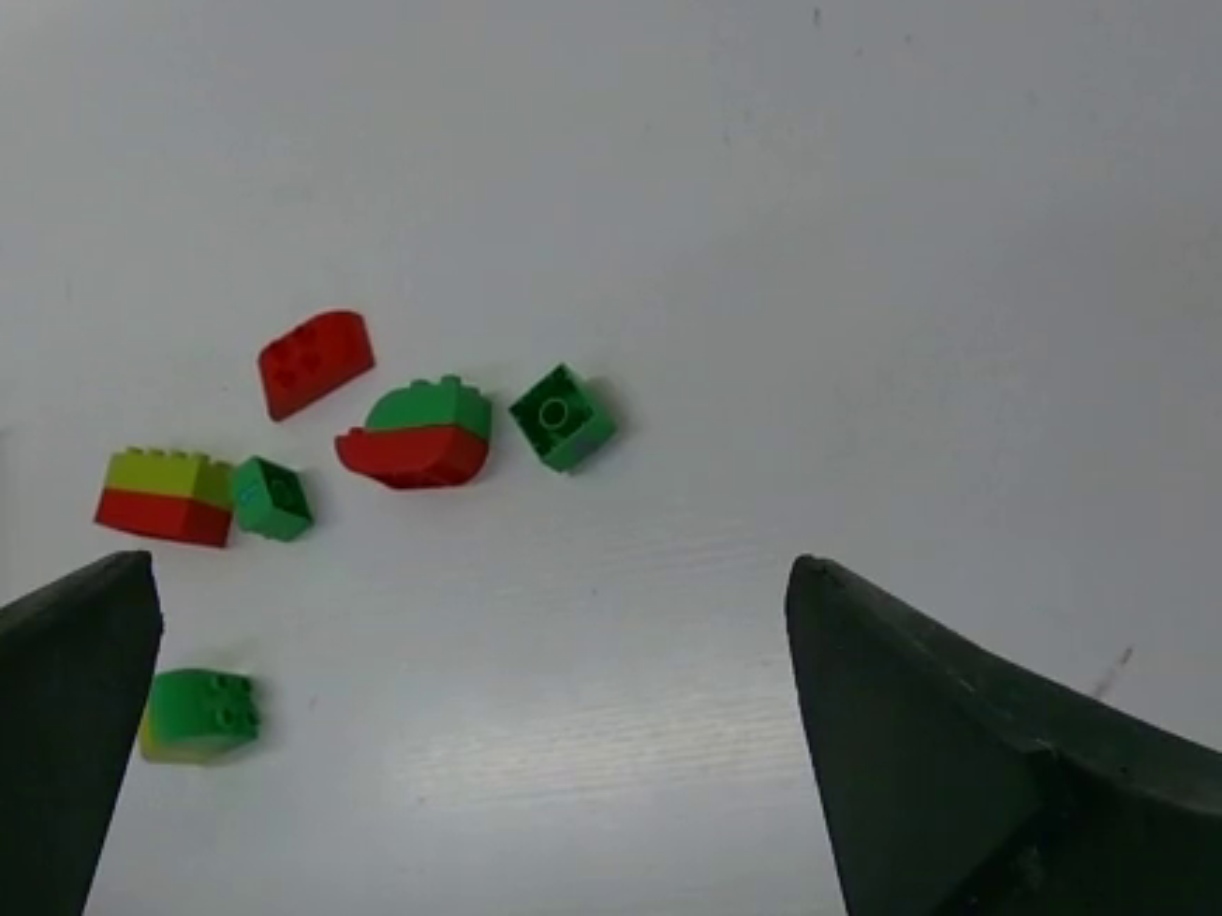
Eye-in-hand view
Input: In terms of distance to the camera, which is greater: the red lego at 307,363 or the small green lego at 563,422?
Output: The red lego is farther.
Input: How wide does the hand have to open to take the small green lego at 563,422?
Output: Roughly 3.2cm.
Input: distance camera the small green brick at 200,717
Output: Close to 49.1cm.
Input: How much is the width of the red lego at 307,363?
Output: Looks like 3.5cm.
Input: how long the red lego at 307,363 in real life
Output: It comes to about 5.9cm.
